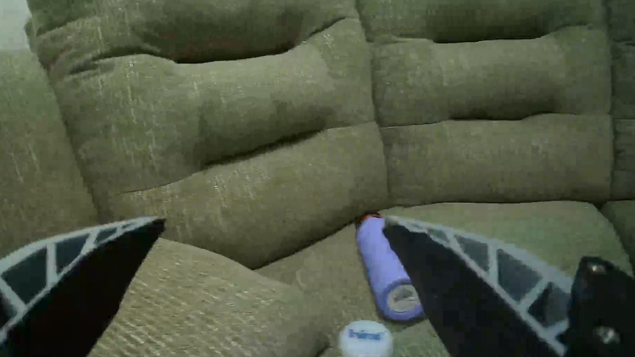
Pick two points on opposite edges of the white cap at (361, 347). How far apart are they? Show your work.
True span ≈ 3.4 cm
Endpoints: (339, 347), (392, 347)
Span in the image = 392 - 339 = 53 px
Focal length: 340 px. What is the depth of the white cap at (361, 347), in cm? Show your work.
Depth = focal length · true span / span in the image = 340 · 3.4 / 53 = 21.8 cm
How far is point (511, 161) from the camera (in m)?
0.743
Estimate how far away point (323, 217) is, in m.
0.678
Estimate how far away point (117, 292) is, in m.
0.087
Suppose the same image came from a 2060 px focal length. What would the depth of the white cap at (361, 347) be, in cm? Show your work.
Depth = focal length · true span / span in the image = 2060 · 3.4 / 53 = 132.2 cm
